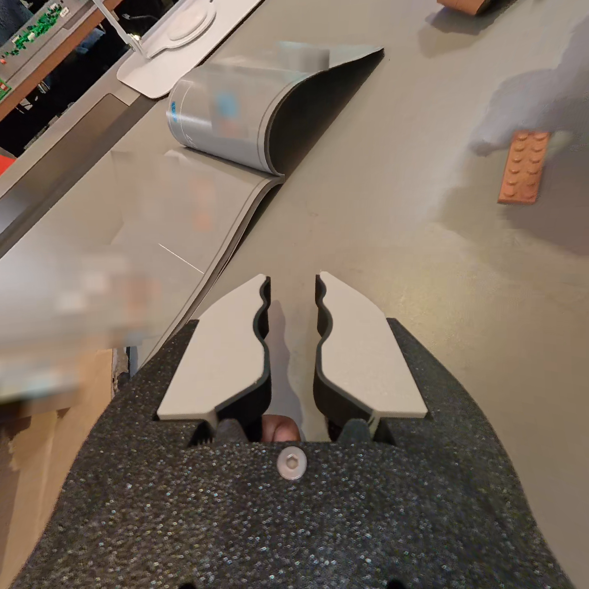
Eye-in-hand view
Measured in 3D, the distance from pixel column 234, row 258 to pixel column 217, row 415 is 14.0 cm.
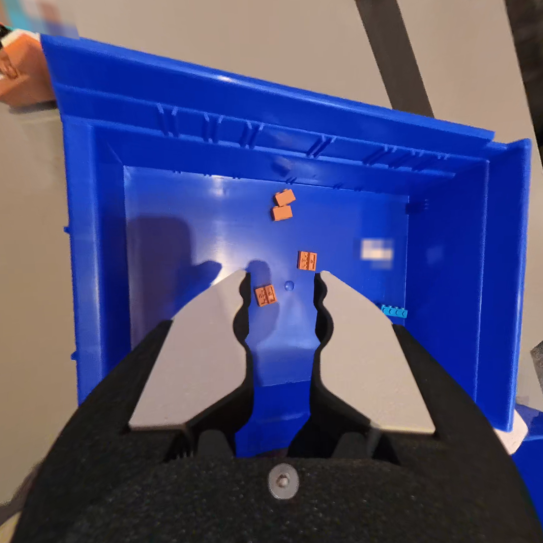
Measured in 3D, the distance from pixel column 526, row 338 to pixel column 119, row 307 is 46.8 cm.
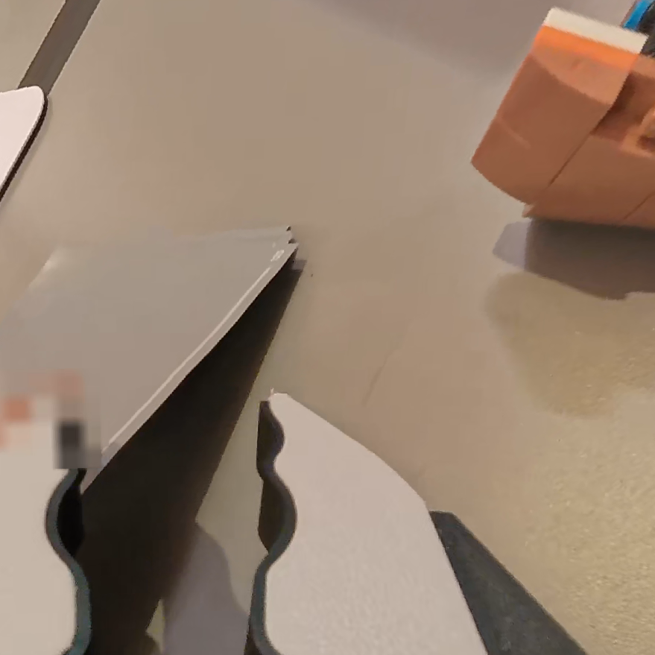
Measured in 3D, the distance from pixel column 115, row 123 to pixel column 130, row 213 is 6.8 cm.
